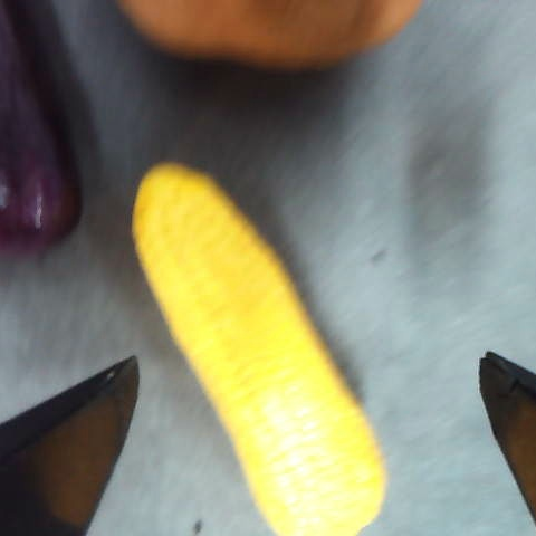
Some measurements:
Q: Work out how far left or right the eggplant at (x=1, y=169) is from the claw.
A: 3.1 inches to the left.
Q: I'd like to know the vertical offset, gripper frame, from my fingers' line to the eggplant at (x=1, y=169).
A: 2.0 inches up.
